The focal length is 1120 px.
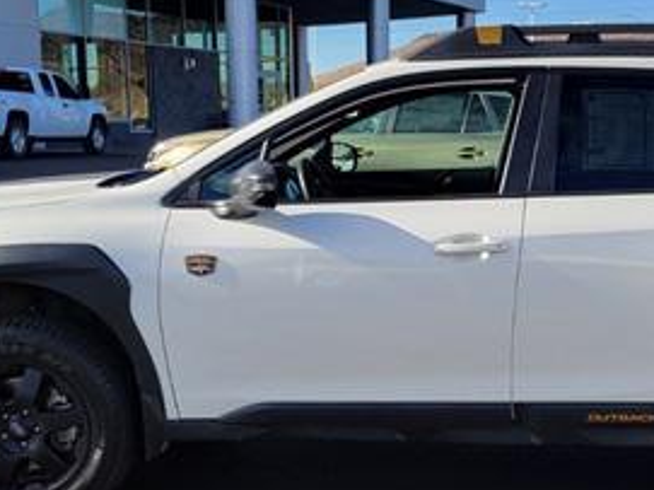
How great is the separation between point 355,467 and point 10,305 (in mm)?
1630

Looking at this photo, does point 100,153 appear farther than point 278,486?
Yes

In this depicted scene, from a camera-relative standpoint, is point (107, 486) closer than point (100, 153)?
Yes

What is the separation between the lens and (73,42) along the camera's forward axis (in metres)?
31.7

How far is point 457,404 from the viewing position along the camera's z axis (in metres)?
3.98

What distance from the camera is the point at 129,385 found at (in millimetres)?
4263

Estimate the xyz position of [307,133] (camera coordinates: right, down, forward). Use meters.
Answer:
(-0.07, -0.42, 4.29)

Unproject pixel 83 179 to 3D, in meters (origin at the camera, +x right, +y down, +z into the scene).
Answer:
(-1.05, -0.28, 5.10)

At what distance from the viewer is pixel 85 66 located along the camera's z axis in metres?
32.3

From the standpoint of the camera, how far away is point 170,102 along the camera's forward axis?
34.9m

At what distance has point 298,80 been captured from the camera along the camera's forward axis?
151 ft

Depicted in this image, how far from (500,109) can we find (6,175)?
18043mm

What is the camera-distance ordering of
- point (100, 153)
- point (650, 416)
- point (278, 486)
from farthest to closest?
point (100, 153) → point (278, 486) → point (650, 416)

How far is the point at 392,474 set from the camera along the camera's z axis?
16.1ft

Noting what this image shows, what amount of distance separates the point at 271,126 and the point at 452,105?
0.72 metres

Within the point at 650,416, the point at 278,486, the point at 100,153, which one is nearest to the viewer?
the point at 650,416

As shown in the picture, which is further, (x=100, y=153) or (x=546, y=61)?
(x=100, y=153)

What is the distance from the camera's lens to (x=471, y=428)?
3998mm

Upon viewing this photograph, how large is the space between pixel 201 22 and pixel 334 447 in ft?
110

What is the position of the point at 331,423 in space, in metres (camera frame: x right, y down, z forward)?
(0.02, 0.65, 4.08)

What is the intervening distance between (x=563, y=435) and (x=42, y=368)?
6.30ft

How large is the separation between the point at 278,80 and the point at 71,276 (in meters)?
39.0

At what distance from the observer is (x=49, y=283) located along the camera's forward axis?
419 centimetres
